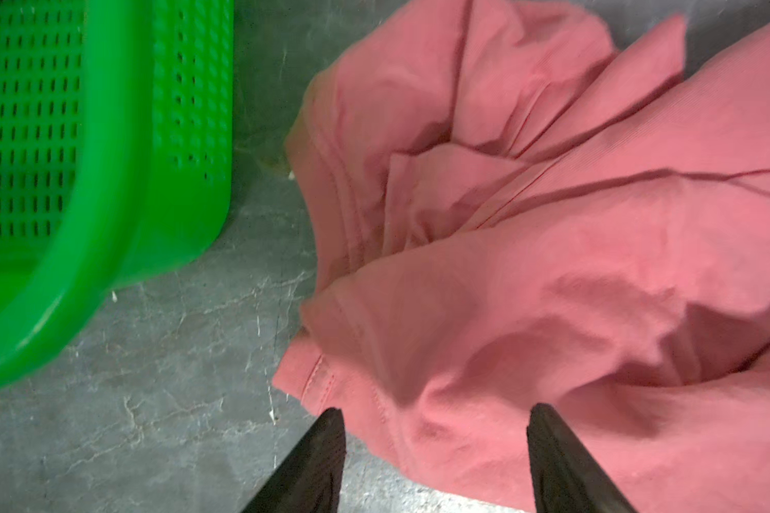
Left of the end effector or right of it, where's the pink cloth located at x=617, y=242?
The answer is right.

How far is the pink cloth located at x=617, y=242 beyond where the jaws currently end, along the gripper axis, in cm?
About 6.5cm, forward only.

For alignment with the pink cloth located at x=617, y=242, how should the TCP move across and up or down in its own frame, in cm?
It's 7.6cm to the right and 2.2cm up.

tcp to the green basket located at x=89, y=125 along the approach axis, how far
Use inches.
About 1.0in, forward only.

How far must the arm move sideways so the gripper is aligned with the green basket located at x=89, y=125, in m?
About 0.083m to the left, I think.

